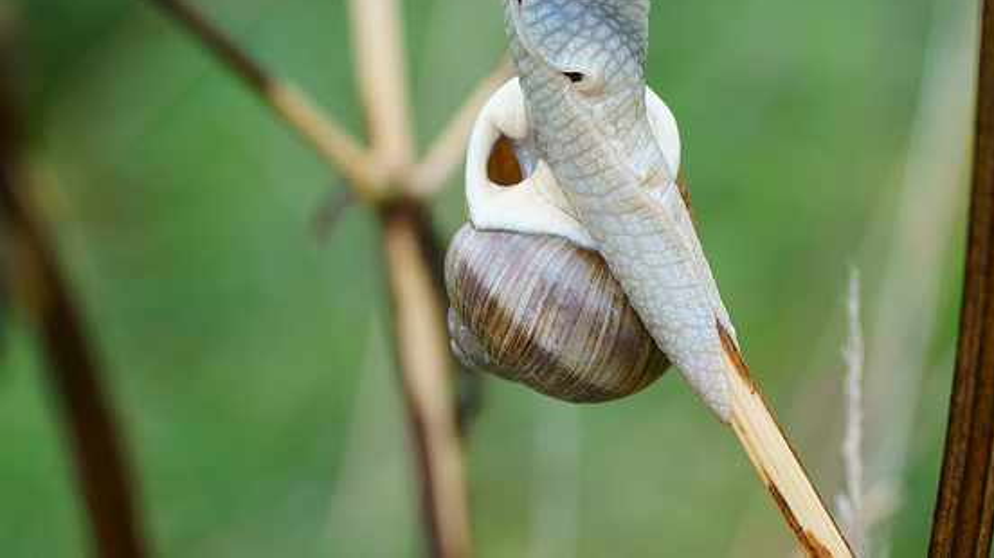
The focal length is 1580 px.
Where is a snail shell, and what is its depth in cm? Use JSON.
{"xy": [539, 270], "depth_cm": 20.2}
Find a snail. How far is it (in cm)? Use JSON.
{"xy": [582, 168], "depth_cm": 20.2}
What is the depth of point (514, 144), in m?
0.217
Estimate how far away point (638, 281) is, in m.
0.199
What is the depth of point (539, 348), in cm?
20.1
